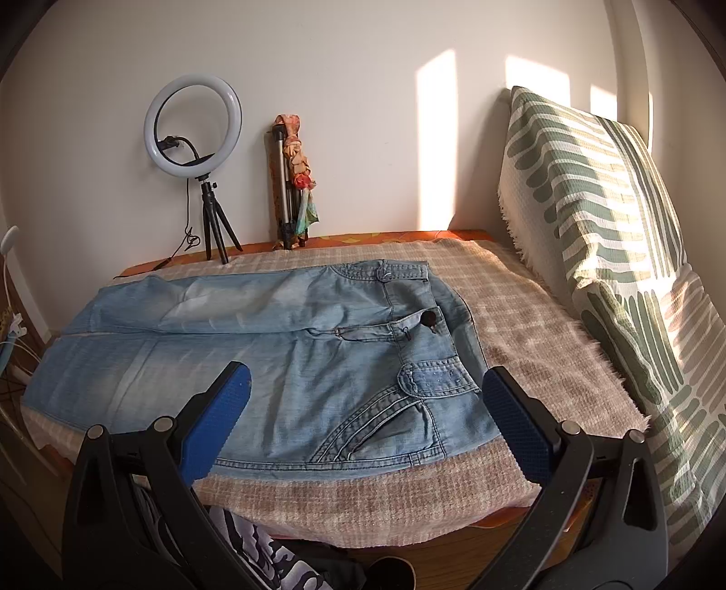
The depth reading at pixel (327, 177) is 25.7 inches.
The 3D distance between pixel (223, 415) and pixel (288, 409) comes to 9.2 inches.
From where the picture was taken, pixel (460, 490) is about 8.0 inches away.
